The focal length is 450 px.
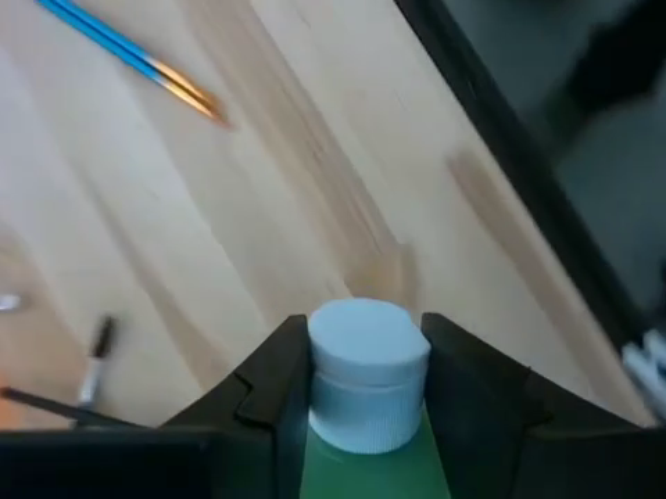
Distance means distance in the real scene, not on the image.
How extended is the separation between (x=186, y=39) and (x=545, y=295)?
0.228 meters

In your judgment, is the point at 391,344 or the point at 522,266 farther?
the point at 522,266

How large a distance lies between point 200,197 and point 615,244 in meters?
0.214

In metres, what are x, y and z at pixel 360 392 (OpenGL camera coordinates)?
(0.005, -0.028, -0.086)

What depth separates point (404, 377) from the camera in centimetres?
8.7

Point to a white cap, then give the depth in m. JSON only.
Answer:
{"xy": [364, 352], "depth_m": 0.087}

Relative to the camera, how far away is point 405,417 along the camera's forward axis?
90mm

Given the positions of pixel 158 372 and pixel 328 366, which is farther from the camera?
pixel 158 372

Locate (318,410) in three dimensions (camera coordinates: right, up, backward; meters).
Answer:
(-0.003, -0.033, -0.092)

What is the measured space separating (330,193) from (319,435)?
0.502 ft

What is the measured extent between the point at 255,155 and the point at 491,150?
0.397ft

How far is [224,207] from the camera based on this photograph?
0.758ft

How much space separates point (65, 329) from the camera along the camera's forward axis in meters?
0.229

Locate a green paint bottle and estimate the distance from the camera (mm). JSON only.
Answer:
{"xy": [364, 465], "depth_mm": 91}

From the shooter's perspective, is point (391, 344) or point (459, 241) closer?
point (391, 344)

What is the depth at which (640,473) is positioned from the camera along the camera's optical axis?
4.1 centimetres

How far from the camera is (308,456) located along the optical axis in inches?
3.65

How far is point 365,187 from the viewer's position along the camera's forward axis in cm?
23.1

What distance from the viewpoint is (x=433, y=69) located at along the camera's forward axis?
233 mm
